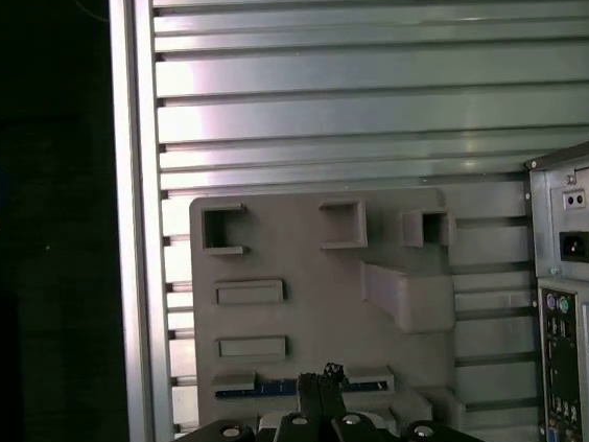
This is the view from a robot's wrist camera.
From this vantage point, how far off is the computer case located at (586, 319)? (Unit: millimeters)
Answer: Close to 296 millimeters.
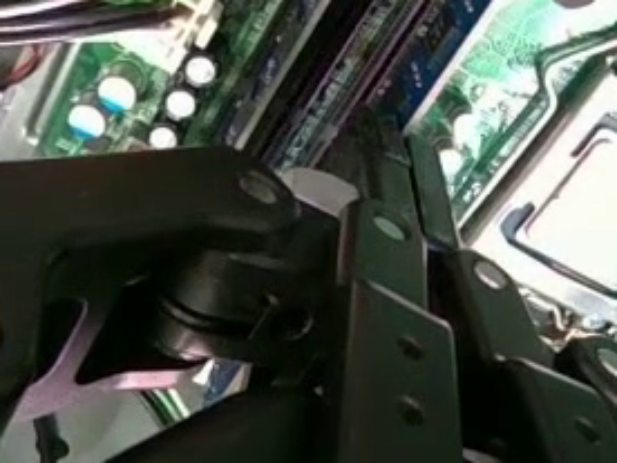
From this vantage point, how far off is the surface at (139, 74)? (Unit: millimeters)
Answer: Close to 187 millimeters.
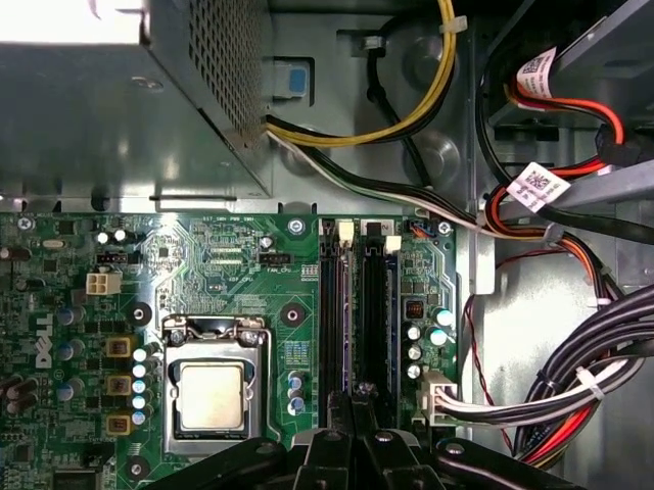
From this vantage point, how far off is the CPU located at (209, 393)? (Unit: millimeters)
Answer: Close to 191 millimeters.
